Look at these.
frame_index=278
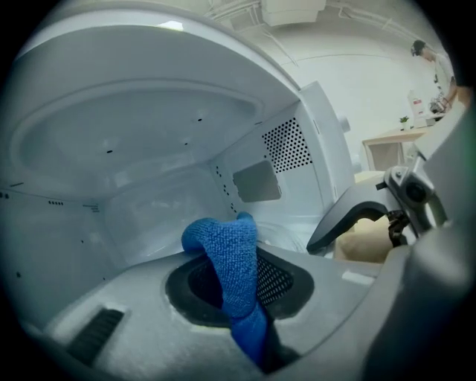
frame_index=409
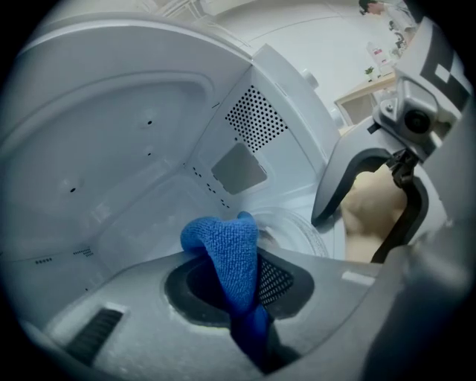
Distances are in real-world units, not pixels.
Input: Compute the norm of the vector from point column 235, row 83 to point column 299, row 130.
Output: 0.096 metres
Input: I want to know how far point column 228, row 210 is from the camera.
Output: 0.294 metres
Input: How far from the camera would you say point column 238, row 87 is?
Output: 0.109 metres
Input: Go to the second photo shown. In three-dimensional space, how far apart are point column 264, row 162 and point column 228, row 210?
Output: 0.180 metres
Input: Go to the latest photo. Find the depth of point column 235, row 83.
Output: 0.107 metres
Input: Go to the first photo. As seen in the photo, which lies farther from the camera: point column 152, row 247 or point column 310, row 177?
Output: point column 152, row 247
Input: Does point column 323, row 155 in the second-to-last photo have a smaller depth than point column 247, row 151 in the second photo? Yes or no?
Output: yes
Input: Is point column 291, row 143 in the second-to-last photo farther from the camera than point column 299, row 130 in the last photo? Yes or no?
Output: yes
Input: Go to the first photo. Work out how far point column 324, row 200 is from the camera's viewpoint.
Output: 0.137 metres
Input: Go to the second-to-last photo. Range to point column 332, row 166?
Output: 0.144 metres
